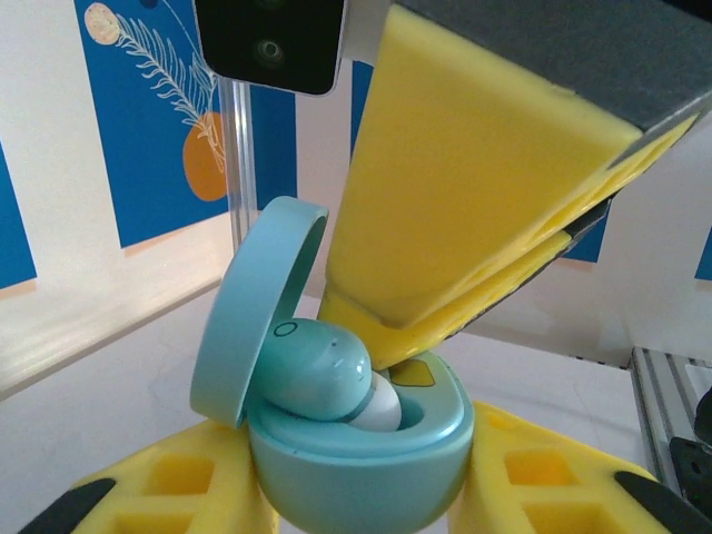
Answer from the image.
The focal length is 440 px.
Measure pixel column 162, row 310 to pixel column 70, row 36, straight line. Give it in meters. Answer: 0.428
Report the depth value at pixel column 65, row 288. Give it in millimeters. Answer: 598
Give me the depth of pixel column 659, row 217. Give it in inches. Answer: 23.8
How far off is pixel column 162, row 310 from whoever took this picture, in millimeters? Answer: 762
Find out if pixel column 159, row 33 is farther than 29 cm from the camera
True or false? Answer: true
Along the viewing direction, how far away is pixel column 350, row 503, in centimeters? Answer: 6.5
